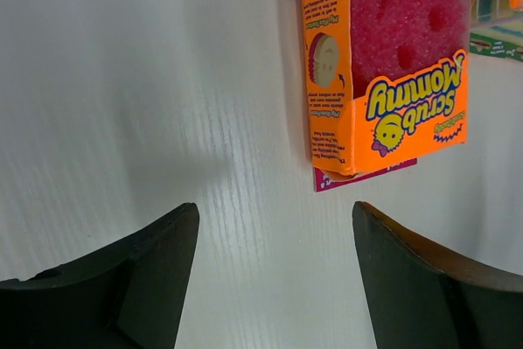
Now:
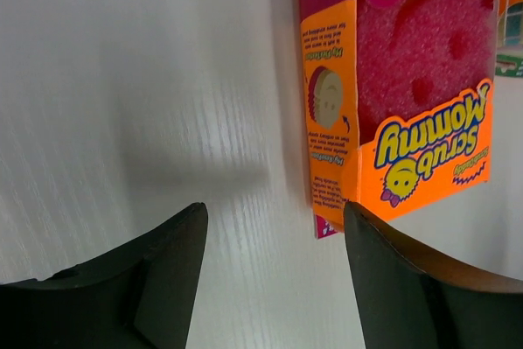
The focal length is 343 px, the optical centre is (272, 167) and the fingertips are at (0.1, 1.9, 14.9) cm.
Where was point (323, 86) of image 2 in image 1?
[321, 50]
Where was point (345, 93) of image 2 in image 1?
[341, 54]
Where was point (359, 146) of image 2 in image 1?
[353, 99]
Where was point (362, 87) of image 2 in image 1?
[355, 49]
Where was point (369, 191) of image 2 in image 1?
[361, 140]
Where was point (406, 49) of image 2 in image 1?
[392, 19]
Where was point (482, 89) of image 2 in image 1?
[458, 58]
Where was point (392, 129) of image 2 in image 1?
[380, 86]
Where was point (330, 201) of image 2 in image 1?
[327, 152]
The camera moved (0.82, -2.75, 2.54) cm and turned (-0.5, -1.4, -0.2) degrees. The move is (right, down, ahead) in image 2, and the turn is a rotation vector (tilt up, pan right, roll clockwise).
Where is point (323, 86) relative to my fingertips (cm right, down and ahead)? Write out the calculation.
Match in image 1: (321, 50)
Lens distortion: small
Corrected for the turn = (321, 50) rotated by (0.5, 1.4, 0.2) degrees = (330, 46)
Parallax in y = 46 - 86 = -40 px
Pixels from centre = 46 - 167 = -121 px
Depth = (focal length · move down - pixels from centre · move ahead) / parallax = (343 · (-2.75) - (-121) · 2.54) / (-40) = (-943.25 - (-307.34)) / (-40) = -635.91 / (-40) = 15.9 cm
Right of the camera = (x - centre x) · depth / focal length = (323 - 272) · 15.9 / 343 = 2.4 cm
Down from the camera = (y - centre y) · depth / focal length = (86 - 167) · 15.9 / 343 = -3.8 cm
From the fingertips = (right, down, depth) - fingertips = (2.4, -3.8, 15.9) - (0.1, 1.9, 14.9) = (2.3, -5.7, 1.0) cm
Between the fingers? no
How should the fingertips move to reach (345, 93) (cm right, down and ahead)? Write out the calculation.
Match in image 1: (341, 54)
Lens distortion: small
Corrected for the turn = (341, 54) rotated by (0.5, 1.4, 0.2) degrees = (350, 50)
Parallax in y = 50 - 93 = -43 px
Pixels from centre = 50 - 167 = -117 px
Depth = (focal length · move down - pixels from centre · move ahead) / parallax = (343 · (-2.75) - (-117) · 2.54) / (-43) = (-943.25 - (-297.18)) / (-43) = -646.07 / (-43) = 15.0 cm
Right of the camera = (x - centre x) · depth / focal length = (345 - 272) · 15.0 / 343 = 3.2 cm
Down from the camera = (y - centre y) · depth / focal length = (93 - 167) · 15.0 / 343 = -3.2 cm
From the fingertips = (right, down, depth) - fingertips = (3.2, -3.2, 15.0) - (0.1, 1.9, 14.9) = (3.1, -5.1, 0.1) cm
Between the fingers? no
